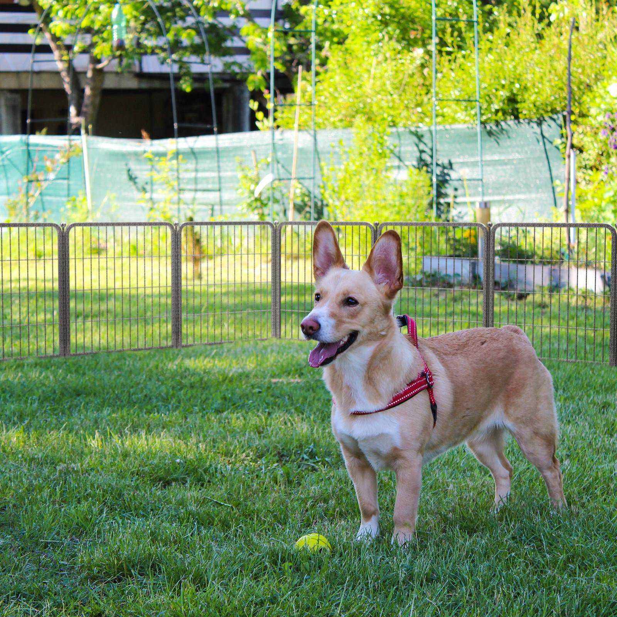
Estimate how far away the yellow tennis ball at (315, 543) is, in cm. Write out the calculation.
Edges: (294, 546), (329, 542)
Real size ≈ 14.4 cm
Size in the image = √((329 - 294)² + (546 - 542)²) = 35 px
Focal length ≈ 770 px
Depth = focal length · real size / size in the image = 770 · 14.4 / 35 = 316.8 cm
